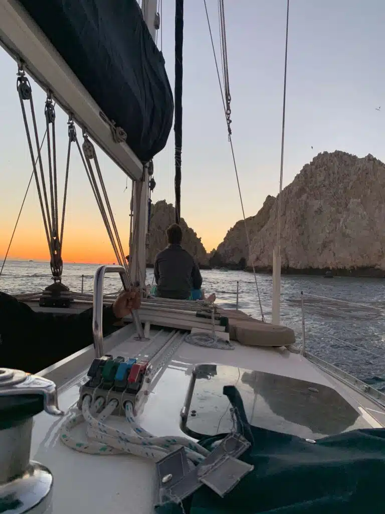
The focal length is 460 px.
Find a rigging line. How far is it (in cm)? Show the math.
Pixel: (26, 97)
Endpoints: (20, 69), (52, 258)
Apparent size = √((52 - 20)² + (258 - 69)²) = 192 px
True size ≈ 96.3 cm
Distance = focal length × true size / apparent size = 460 × 96.3 / 192 = 230.7 cm
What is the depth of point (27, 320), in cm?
289.3
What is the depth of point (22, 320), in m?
2.878
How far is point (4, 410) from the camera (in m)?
1.142
